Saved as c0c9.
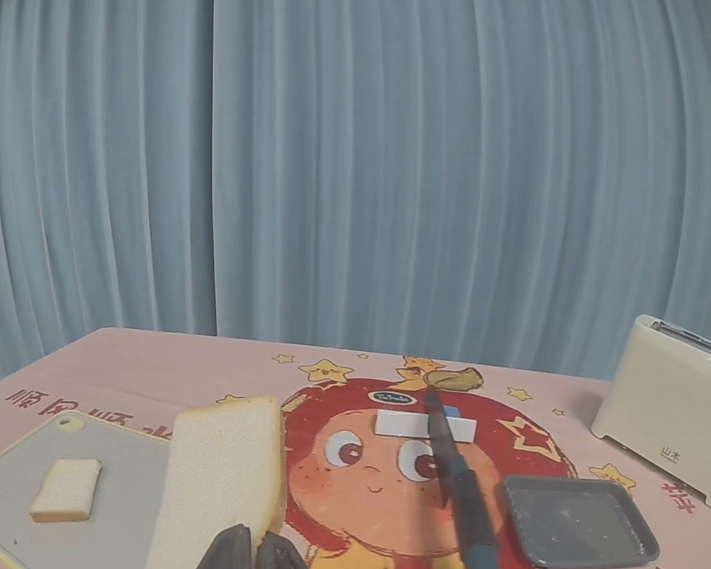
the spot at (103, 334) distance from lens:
22.5 inches
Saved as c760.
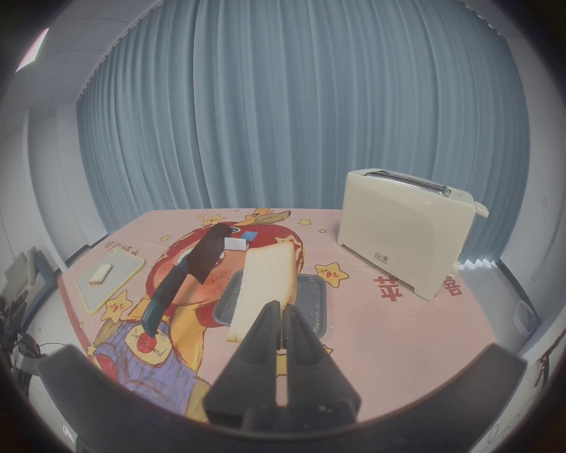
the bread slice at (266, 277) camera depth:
4.1 inches
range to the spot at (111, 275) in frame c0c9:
43.7 inches
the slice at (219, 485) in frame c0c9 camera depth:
3.3 inches
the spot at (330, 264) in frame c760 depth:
11.0 inches
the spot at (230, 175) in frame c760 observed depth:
39.6 inches
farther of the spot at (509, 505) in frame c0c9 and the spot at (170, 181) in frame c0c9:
the spot at (170, 181) in frame c0c9
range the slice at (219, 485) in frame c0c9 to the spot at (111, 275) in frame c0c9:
54.2 inches
